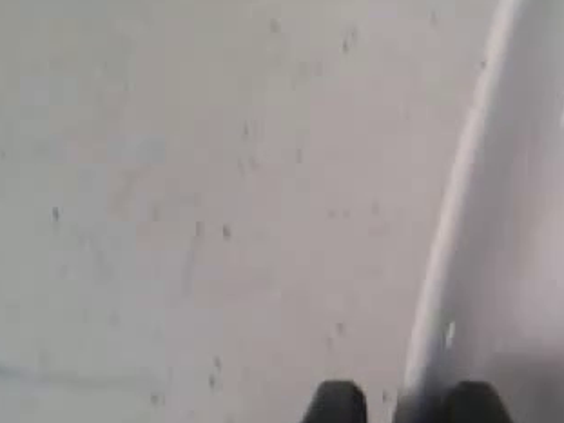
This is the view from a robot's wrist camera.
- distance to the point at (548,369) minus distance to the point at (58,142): -30 mm
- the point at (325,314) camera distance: 172 mm
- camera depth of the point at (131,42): 173 mm
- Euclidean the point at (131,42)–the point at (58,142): 24 mm
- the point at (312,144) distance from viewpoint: 180 mm
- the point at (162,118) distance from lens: 171 mm
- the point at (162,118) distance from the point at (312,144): 30 mm
